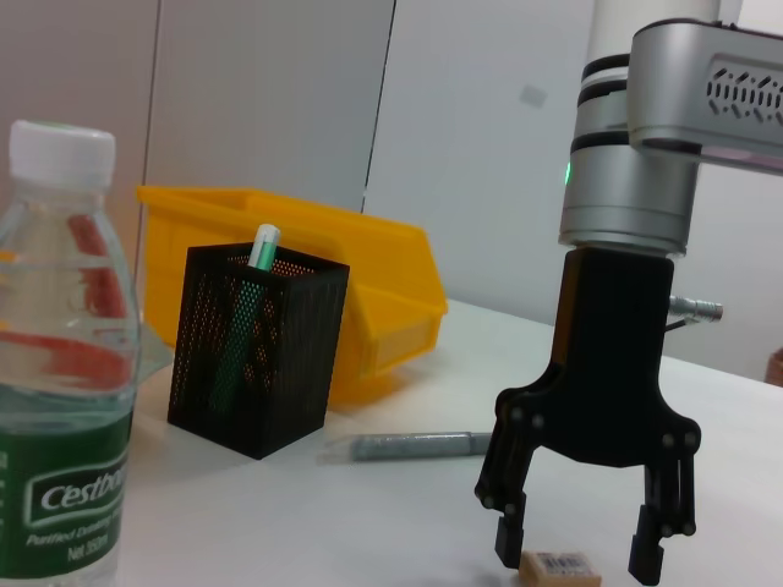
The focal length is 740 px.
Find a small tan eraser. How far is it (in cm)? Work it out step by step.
Pixel: (559, 568)
Opposite edges: (519, 568), (592, 568)
Size in the image = 592 − 519 = 73 px
Actual size ≈ 3.3 cm
Depth = focal length × actual size ÷ size in the image = 740 × 3.3 ÷ 73 = 33.5 cm
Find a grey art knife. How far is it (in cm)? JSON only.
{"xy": [410, 449], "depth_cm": 46.0}
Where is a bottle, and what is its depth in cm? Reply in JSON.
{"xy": [60, 402], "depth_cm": 23.7}
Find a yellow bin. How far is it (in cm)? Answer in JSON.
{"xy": [367, 269], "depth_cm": 63.2}
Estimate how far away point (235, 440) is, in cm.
42.7
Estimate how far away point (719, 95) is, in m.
0.285
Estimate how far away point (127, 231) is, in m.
0.657
